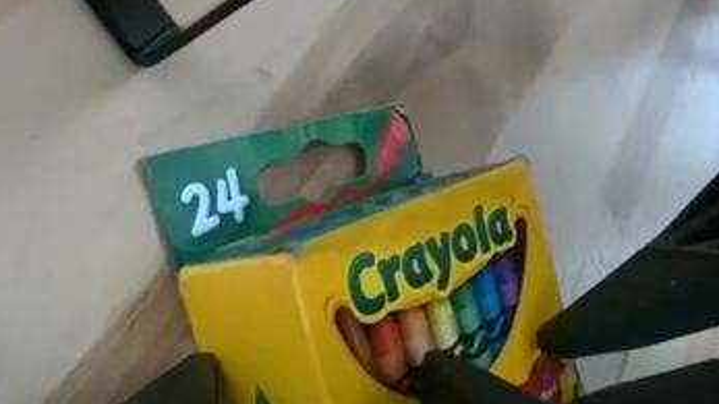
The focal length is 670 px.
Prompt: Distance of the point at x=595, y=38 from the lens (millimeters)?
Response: 223

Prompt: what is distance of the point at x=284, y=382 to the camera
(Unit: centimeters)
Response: 9.3

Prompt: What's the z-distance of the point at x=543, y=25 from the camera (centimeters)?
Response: 20.0

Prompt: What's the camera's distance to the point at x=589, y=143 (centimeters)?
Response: 20.9

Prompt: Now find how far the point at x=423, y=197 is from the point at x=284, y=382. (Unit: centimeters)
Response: 4.0

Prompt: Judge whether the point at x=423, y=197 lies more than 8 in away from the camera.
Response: no

